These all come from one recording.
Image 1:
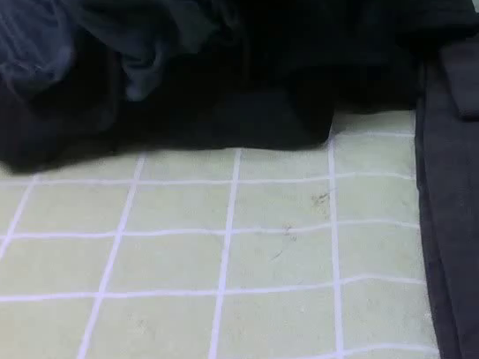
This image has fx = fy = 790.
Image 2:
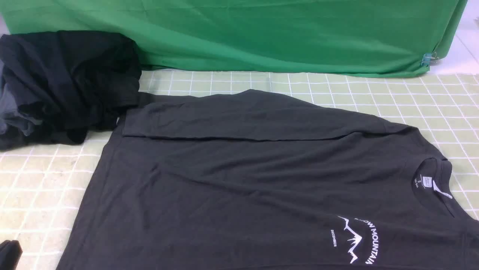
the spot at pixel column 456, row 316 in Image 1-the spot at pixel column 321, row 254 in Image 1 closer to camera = spot at pixel column 456, row 316 in Image 1
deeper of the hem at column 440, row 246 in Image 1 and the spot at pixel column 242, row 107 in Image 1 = spot at pixel column 242, row 107 in Image 1
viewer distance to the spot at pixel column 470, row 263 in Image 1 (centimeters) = 32.5
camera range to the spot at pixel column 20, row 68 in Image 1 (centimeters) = 37.5
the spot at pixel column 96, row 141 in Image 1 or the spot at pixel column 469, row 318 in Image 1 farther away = spot at pixel column 96, row 141 in Image 1
